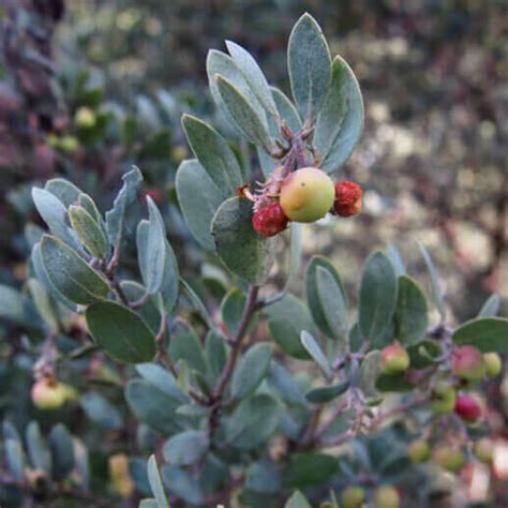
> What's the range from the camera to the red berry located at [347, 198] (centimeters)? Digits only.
22.4
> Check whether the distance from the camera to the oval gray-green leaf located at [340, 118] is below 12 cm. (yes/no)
No.
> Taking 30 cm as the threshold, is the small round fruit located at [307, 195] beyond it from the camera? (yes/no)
No.
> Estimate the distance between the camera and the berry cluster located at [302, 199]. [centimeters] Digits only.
21.0
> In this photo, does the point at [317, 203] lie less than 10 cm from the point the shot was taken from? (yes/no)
No.
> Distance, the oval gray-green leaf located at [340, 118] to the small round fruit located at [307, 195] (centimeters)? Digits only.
2.6
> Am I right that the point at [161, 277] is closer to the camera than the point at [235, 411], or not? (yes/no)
Yes.
